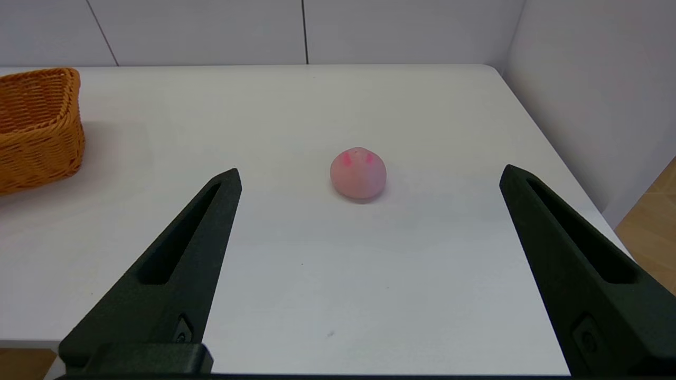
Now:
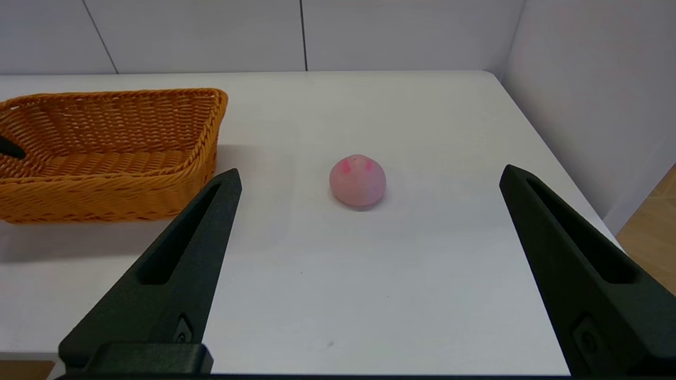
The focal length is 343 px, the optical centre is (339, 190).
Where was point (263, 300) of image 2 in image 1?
[262, 292]
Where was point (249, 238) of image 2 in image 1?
[249, 231]
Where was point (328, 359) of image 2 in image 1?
[327, 351]
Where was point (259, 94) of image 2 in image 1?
[258, 87]
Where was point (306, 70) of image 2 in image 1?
[306, 64]
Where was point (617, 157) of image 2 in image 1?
[617, 152]
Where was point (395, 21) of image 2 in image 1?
[396, 14]
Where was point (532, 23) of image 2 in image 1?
[534, 17]
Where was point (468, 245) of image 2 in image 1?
[468, 239]
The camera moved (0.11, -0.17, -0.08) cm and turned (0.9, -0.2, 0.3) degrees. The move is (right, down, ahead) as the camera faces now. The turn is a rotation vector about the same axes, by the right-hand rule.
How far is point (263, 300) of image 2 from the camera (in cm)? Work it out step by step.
Same point in image 1: (262, 292)
Lens distortion: small
Without the rotation = (262, 292) rotated by (-0.9, 0.2, -0.3) degrees = (263, 298)
Disparity in y = 298 − 300 = -2 px, too small to triangulate
Depth ≈ 32.3 cm
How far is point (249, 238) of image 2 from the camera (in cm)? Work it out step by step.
Same point in image 1: (249, 231)
Lens distortion: small
Without the rotation = (249, 231) rotated by (-0.9, 0.2, -0.3) degrees = (250, 237)
Disparity in x = 250 − 249 = 1 px, too small to triangulate
Depth ≈ 38.0 cm
